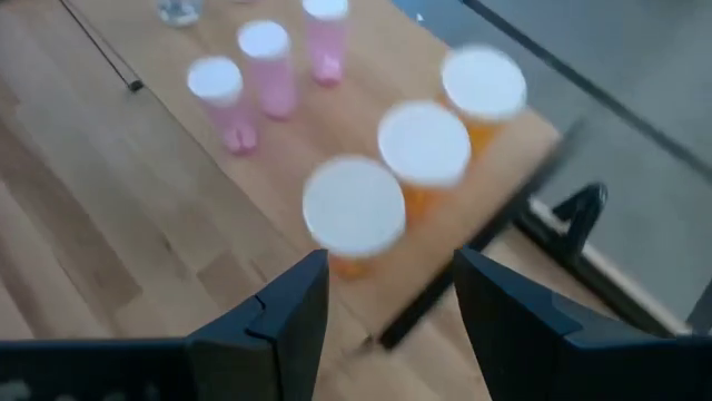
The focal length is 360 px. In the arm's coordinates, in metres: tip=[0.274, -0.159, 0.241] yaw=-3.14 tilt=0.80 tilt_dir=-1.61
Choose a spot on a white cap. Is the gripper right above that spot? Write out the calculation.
White cap: pixel (352, 202)
Spot straight below the gripper: (373, 312)
Error right in the image ≈ -0.014 m
Error up in the image ≈ 0.037 m
Image right, in the arm's axes = (cos(yaw), sin(yaw)) = (cos(-3.14), sin(-3.14)) = (-1.000, -0.002)
Image up, in the arm's axes = (-sin(yaw), cos(yaw)) = (0.002, -1.000)
Move = error right × image right + error up × image up = -0.014 × (-1.000, -0.002) + 0.037 × (0.002, -1.000) = (0.014, -0.037) m
Goal = tip + move = (0.274, -0.159) + (0.014, -0.037) = (0.288, -0.196) m
Distance to move = √(0.014² + (-0.037)²) = 0.040 m
Lined up (within 0.02 m)? 0.040 ≥ 0.02, so no
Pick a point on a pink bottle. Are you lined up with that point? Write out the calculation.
Pink bottle: pixel (263, 38)
Spot straight below the gripper: (373, 312)
Error right in the image ≈ -0.066 m
Error up in the image ≈ 0.135 m
Image right, in the arm's axes = (cos(yaw), sin(yaw)) = (cos(-3.14), sin(-3.14)) = (-1.000, -0.002)
Image up, in the arm's axes = (-sin(yaw), cos(yaw)) = (0.002, -1.000)
Move = error right × image right + error up × image up = -0.066 × (-1.000, -0.002) + 0.135 × (0.002, -1.000) = (0.066, -0.135) m
Goal = tip + move = (0.274, -0.159) + (0.066, -0.135) = (0.340, -0.294) m
Distance to move = √(0.066² + (-0.135)²) = 0.150 m
Lined up (within 0.02 m)? 0.150 ≥ 0.02, so no
